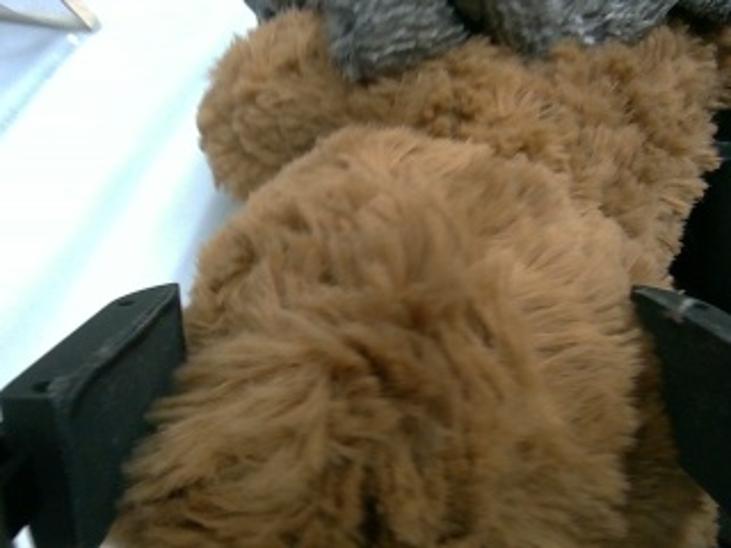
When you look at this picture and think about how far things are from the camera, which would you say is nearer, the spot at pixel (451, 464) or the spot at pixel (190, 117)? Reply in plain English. I'd say the spot at pixel (451, 464).
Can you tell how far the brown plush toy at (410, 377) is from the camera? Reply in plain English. About 7.6 centimeters from the camera.
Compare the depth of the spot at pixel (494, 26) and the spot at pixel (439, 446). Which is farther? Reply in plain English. The spot at pixel (494, 26), by depth.
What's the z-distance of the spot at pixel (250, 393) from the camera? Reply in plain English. I'd estimate 7.5 centimeters.
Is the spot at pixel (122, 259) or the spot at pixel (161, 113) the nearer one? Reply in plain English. That would be the spot at pixel (122, 259).
